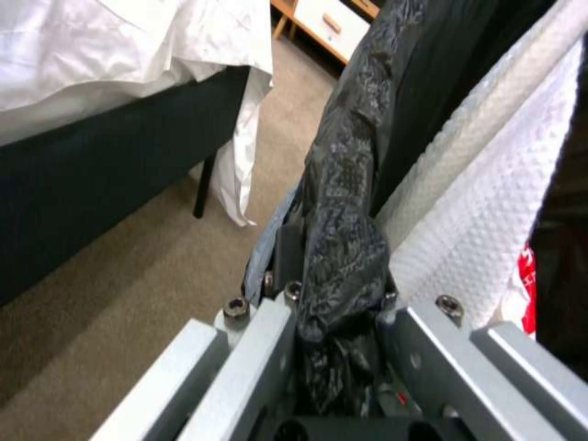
In camera coordinates, the spot at 186,24 has a depth of 40 centimeters.
The depth gap between the spot at 459,380 and the farther spot at 212,27 is 37 centimeters.
In this photo, of the spot at 44,128 and the spot at 198,32, the more distant one is the spot at 198,32.
Relative to the camera, the spot at 182,157 sits at a depth of 56 centimeters.
The spot at 87,282 has a depth from the camera of 59 centimeters.
The Euclidean distance from the spot at 186,24 to the spot at 182,157 measures 20 centimeters.
